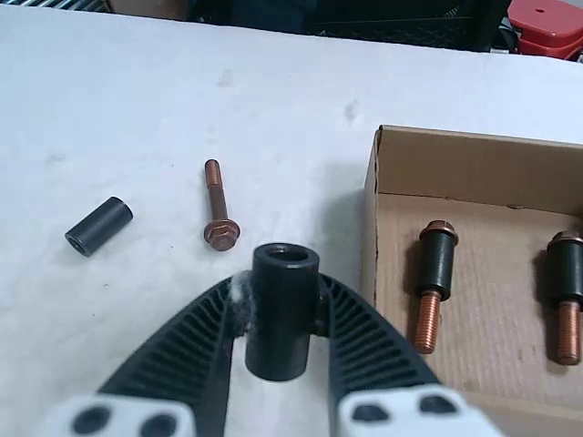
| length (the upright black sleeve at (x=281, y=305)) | 4.1 centimetres |
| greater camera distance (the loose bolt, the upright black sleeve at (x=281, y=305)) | the loose bolt |
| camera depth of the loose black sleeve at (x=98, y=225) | 23.5 centimetres |
